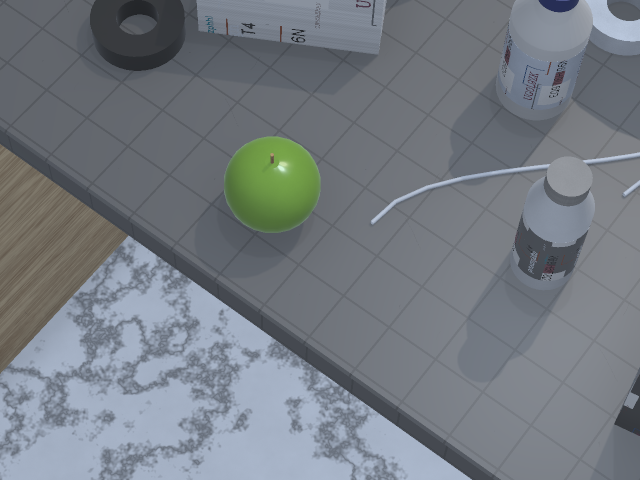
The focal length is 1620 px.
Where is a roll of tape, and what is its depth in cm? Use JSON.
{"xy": [141, 45], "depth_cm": 121.1}
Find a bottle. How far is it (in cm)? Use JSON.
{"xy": [553, 225], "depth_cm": 106.8}
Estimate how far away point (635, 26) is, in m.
1.230
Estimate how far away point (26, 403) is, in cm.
192.8
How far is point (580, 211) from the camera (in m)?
1.063
